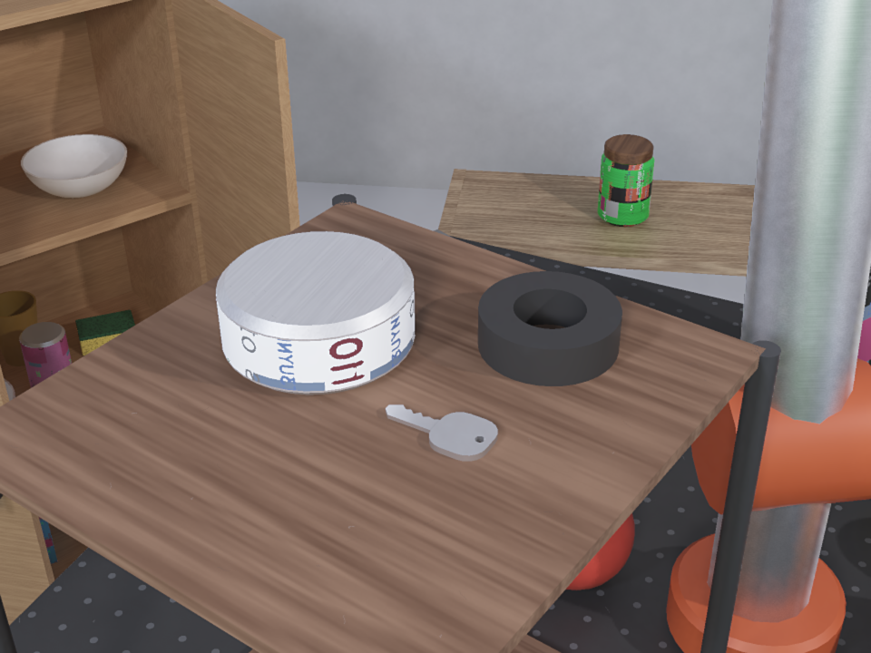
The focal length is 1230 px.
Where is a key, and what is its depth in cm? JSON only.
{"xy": [451, 432], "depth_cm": 48.9}
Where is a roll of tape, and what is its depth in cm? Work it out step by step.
Pixel: (543, 346)
Endpoints: (478, 328), (620, 328)
Span in the image = 620 - 478 = 142 px
Physical span ~ 6.0 cm
Distance from the camera = focal length * physical span / span in the image = 1230 * 6.0 / 142 = 52.0 cm
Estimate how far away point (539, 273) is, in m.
0.56
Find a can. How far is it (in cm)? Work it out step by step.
Pixel: (316, 312)
Endpoints: (218, 312), (414, 312)
Span in the image = 414 - 218 = 196 px
Physical span ~ 8.2 cm
Distance from the camera = focal length * physical span / span in the image = 1230 * 8.2 / 196 = 51.5 cm
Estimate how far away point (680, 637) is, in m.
0.73
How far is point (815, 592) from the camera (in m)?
0.73
